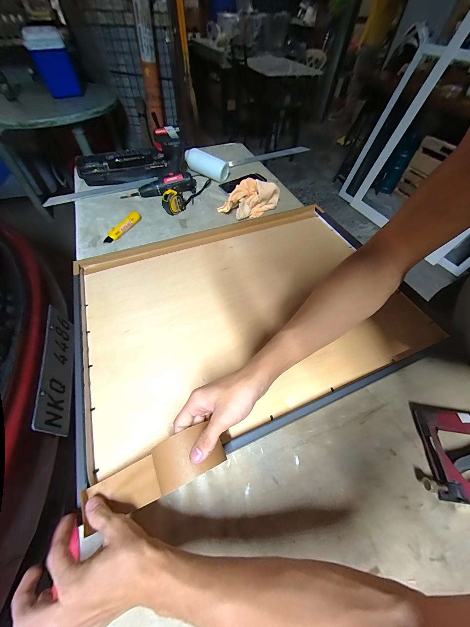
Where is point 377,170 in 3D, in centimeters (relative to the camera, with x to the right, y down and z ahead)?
(123.7, -124.0, 194.4)

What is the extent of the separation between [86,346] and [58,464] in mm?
416

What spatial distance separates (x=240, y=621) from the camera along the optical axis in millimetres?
186

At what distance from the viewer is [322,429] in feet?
1.24

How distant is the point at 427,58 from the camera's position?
1600 mm

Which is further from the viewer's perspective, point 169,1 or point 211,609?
point 169,1

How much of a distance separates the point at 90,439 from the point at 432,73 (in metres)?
2.64

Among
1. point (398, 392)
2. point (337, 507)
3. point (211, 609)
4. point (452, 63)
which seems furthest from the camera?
point (452, 63)

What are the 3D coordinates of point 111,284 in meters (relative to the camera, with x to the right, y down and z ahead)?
(-0.289, -0.068, 0.525)

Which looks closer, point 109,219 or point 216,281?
point 216,281

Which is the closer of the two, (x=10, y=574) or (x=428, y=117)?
(x=10, y=574)

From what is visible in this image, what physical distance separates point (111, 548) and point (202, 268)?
489 mm

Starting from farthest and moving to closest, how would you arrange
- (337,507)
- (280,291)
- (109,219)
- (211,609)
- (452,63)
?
(452,63), (109,219), (280,291), (337,507), (211,609)

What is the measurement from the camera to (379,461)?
35.1cm

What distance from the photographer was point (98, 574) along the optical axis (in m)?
0.21

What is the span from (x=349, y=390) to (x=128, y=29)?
232.1 centimetres

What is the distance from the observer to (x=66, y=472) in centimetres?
59.3

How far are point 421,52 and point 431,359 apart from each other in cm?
237.1

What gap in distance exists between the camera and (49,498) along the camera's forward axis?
0.54 metres

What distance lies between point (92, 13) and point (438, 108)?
2.36m

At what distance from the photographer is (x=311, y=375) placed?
405 mm

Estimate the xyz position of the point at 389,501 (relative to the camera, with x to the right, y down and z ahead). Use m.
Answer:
(0.221, 0.270, 0.323)

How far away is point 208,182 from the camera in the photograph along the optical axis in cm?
80.6
